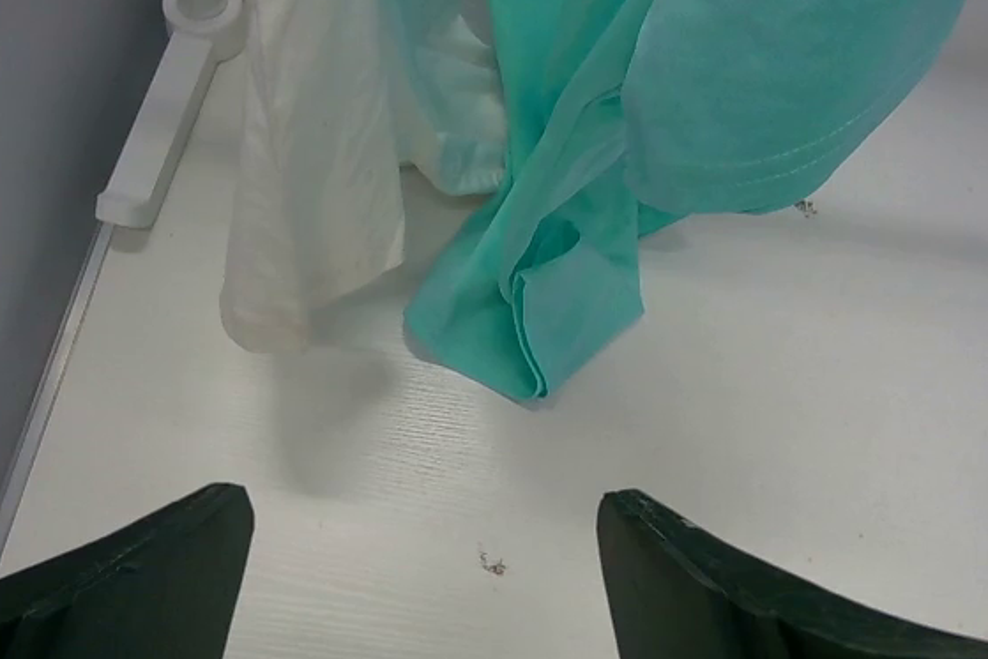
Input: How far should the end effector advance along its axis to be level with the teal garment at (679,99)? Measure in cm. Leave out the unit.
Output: 13.9
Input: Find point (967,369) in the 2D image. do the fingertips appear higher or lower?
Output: lower
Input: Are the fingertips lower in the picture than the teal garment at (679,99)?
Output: yes
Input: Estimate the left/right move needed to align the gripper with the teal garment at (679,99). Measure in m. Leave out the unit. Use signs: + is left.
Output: -0.080
